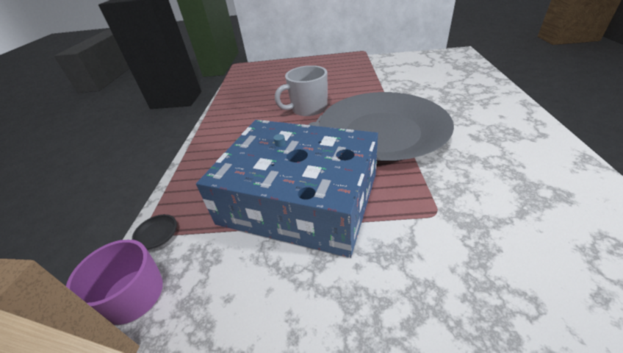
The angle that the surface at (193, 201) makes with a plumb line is 90°.
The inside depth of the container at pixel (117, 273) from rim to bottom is 5 cm.
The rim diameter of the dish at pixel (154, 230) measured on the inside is 5 cm.
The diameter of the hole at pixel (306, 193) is 2 cm.
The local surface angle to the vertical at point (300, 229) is 0°.
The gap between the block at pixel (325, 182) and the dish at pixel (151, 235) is 5 cm.
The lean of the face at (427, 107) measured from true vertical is 62°.
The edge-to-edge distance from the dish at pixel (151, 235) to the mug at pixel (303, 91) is 29 cm.
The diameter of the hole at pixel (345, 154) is 2 cm.
